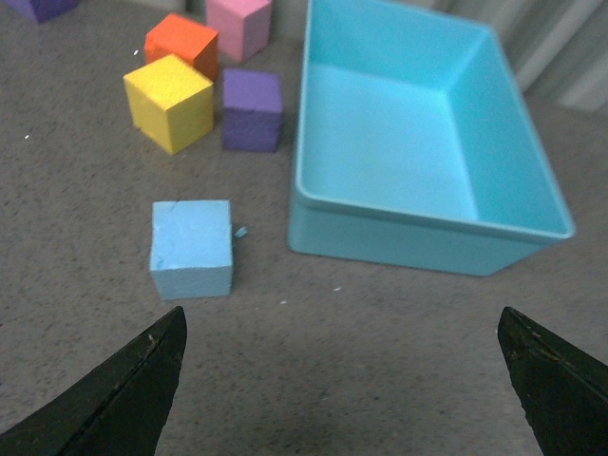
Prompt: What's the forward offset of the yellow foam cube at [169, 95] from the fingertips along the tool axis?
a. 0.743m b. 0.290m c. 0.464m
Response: b

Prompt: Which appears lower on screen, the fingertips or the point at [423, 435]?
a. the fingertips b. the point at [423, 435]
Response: b

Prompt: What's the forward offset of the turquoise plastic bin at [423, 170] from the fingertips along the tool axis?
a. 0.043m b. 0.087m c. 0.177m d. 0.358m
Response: d

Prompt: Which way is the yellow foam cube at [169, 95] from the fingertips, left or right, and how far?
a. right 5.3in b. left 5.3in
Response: b

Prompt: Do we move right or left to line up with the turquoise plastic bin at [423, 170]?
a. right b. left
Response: a

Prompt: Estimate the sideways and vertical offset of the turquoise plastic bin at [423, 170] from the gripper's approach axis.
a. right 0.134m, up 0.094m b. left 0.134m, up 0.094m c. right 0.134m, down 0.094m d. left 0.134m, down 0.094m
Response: c

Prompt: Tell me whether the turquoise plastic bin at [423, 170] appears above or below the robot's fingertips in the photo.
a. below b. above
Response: b

